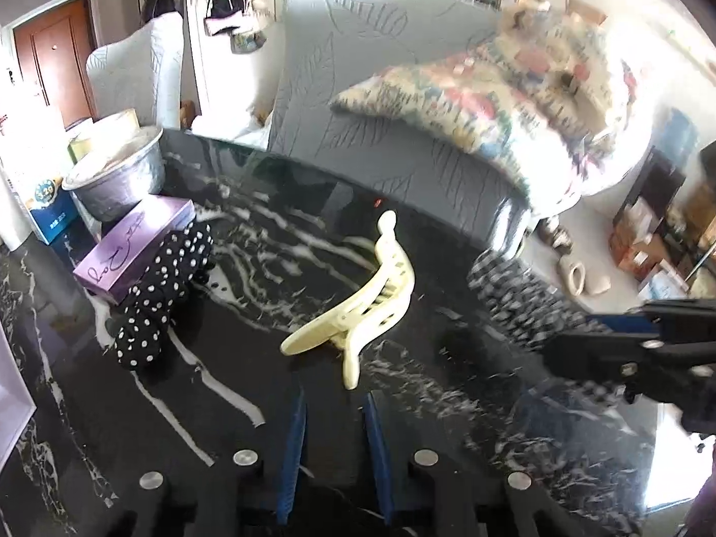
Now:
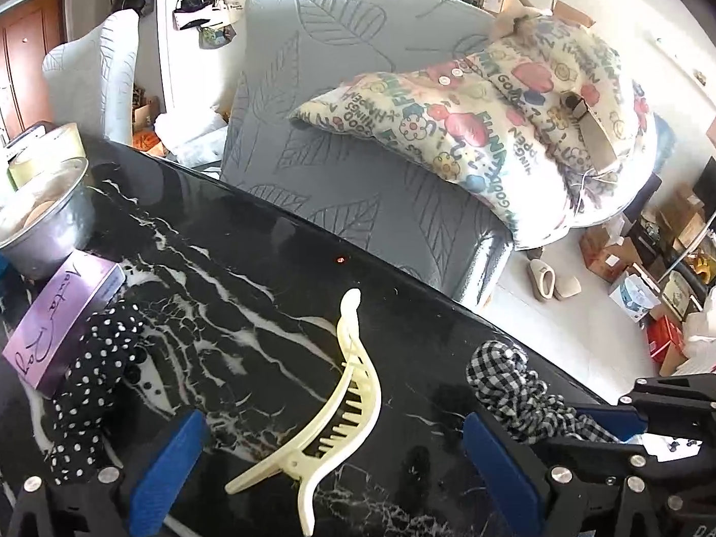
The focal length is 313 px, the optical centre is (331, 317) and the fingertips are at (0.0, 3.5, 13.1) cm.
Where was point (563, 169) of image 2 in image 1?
[565, 139]
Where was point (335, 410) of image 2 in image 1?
[376, 293]
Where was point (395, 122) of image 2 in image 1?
[419, 103]
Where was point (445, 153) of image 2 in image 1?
[461, 126]
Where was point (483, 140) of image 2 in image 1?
[493, 114]
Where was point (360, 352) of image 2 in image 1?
[397, 250]
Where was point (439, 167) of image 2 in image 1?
[458, 138]
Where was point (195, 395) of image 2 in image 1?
[258, 289]
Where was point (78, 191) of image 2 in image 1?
[154, 148]
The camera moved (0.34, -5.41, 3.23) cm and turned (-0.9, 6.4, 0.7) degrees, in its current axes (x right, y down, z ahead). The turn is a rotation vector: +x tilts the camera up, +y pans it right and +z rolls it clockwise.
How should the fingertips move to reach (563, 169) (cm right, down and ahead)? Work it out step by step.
Same point in image 1: (565, 139)
Lens distortion: too large to triangulate
Depth ≈ 19.1 cm
Right of the camera ≈ 19.9 cm
Down from the camera ≈ -12.7 cm
Offset = (right, down, depth) - fingertips = (19.9, -12.7, 19.1) - (0.0, 3.5, 13.1) = (19.9, -16.2, 6.0) cm
Between the fingers? no
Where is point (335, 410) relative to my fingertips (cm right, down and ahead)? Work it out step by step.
Same point in image 1: (376, 293)
Lens distortion: small
With the camera's turn undone = (376, 293) rotated by (0.9, -6.4, -0.7) degrees = (340, 288)
Disparity in y = 288 - 410 = -122 px
Pixels from centre = 288 - 317 = -29 px
Depth = (focal length * move down - pixels from centre * move ahead) / disparity = (313 * (-5.41) - (-29) * 3.23) / (-122) = (-1693.33 - (-93.67)) / (-122) = -1599.66 / (-122) = 13.1 cm
Right of the camera = (x - centre x) * depth / focal length = (335 - 331) * 13.1 / 313 = 0.2 cm
Down from the camera = (y - centre y) * depth / focal length = (410 - 317) * 13.1 / 313 = 3.9 cm
Offset = (right, down, depth) - fingertips = (0.2, 3.9, 13.1) - (0.0, 3.5, 13.1) = (0.2, 0.4, 0.0) cm
Between the fingers? yes
